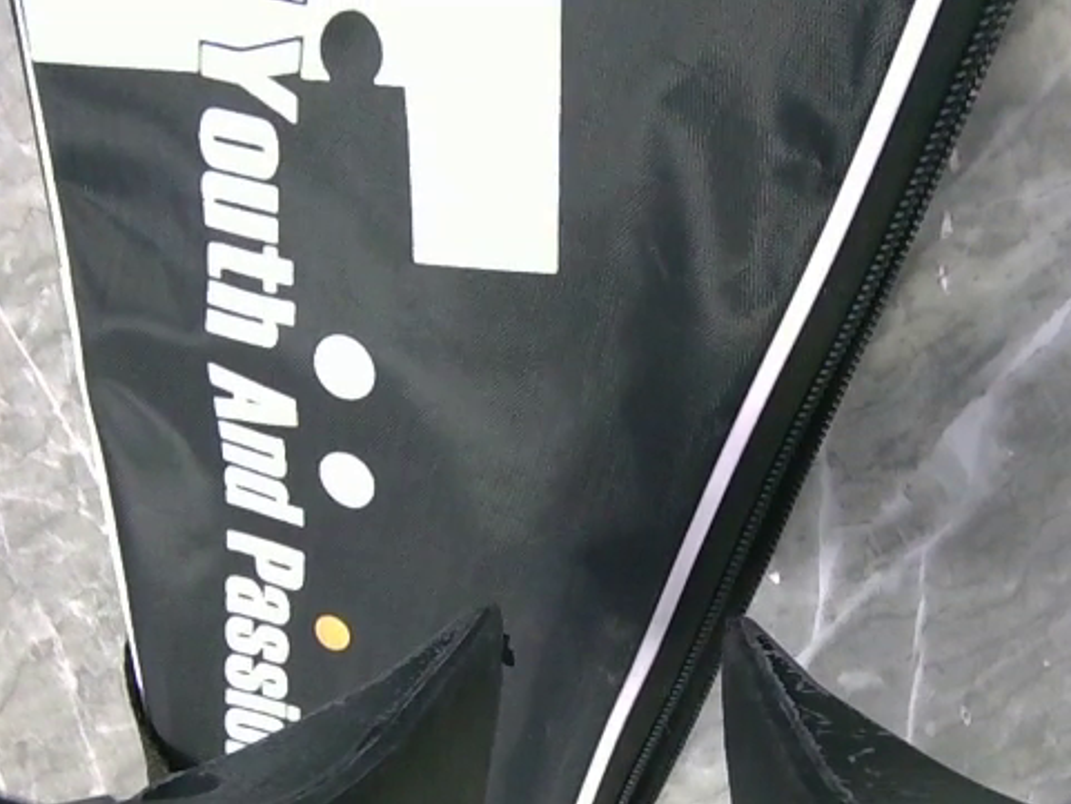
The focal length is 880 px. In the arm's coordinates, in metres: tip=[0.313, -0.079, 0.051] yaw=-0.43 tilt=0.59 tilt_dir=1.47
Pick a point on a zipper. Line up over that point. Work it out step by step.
Zipper: at (829, 368)
Where the gripper would land: (651, 569)
Gap right in the picture ≈ 0.032 m
Gap up in the picture ≈ 0.042 m
Picture right, in the arm's axes = (cos(yaw), sin(yaw)) = (cos(-0.43), sin(-0.43)) = (0.909, -0.417)
Picture up, in the arm's axes = (-sin(yaw), cos(yaw)) = (0.417, 0.909)
Move = gap right × picture right + gap up × picture up = 0.032 × (0.909, -0.417) + 0.042 × (0.417, 0.909) = (0.047, 0.025) m
Goal = tip + move = (0.313, -0.079) + (0.047, 0.025) = (0.360, -0.054) m
Length of the move = √(0.047² + 0.025²) = 0.053 m
Lined up before moving (within 0.02 m)? 0.053 ≥ 0.02, so no
